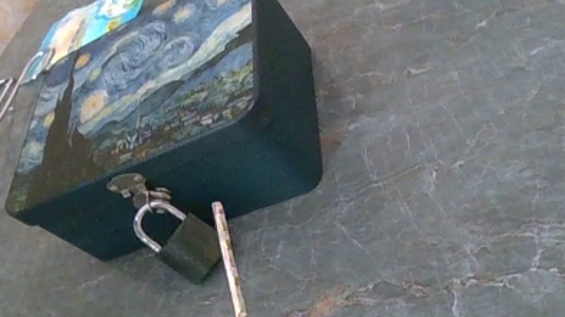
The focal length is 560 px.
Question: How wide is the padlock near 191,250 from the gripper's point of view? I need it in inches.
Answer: 1 inch

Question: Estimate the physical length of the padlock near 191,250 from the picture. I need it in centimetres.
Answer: 5 centimetres

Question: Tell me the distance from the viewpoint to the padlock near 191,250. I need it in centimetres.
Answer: 31 centimetres

